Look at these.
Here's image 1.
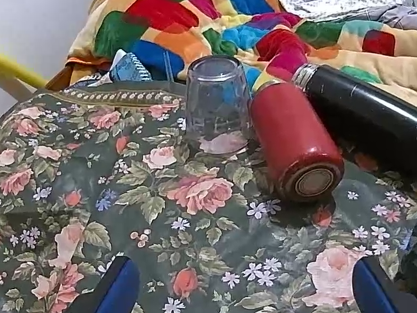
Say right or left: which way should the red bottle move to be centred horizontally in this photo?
left
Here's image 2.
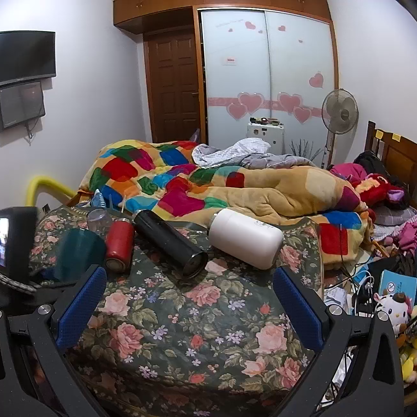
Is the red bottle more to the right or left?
left
